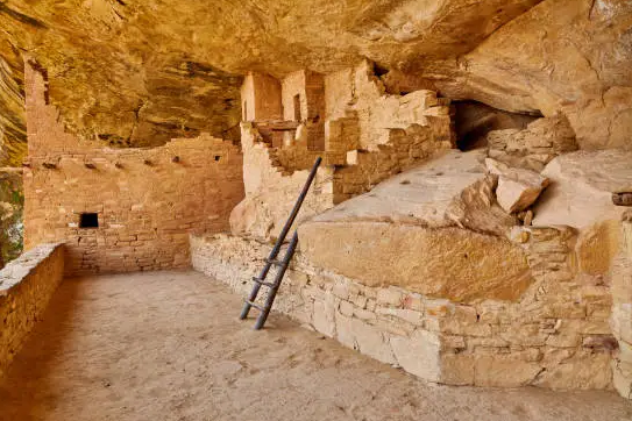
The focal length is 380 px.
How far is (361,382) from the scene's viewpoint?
3.12 meters

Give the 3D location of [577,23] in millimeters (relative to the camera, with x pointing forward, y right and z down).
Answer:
(5327, 3640, -2600)

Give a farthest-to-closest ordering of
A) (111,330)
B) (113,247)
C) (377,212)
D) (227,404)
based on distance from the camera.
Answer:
(113,247), (111,330), (377,212), (227,404)

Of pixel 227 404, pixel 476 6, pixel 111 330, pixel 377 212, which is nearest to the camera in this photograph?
pixel 227 404

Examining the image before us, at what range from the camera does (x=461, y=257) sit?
116 inches

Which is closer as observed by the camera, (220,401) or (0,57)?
(220,401)

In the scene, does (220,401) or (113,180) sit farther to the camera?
(113,180)

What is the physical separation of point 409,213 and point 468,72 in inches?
196

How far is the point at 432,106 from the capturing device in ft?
20.9

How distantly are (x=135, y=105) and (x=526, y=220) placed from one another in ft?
35.9

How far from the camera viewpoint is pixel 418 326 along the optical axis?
313cm

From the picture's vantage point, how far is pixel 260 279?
4615 mm

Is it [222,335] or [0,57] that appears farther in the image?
[0,57]

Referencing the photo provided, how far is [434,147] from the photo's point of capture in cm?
551

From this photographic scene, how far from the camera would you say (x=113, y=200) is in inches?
332

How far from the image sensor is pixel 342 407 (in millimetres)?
2767

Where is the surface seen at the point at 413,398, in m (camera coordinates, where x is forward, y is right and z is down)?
(2.86, 0.73, 1.40)

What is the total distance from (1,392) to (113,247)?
591cm

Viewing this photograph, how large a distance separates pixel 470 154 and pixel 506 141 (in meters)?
0.95

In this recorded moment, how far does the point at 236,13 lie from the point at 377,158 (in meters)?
4.14

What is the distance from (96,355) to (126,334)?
0.59 meters

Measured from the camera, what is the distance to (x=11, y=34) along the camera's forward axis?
8201 millimetres

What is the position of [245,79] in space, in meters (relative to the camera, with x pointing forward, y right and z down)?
(9.96, -1.88, -3.46)
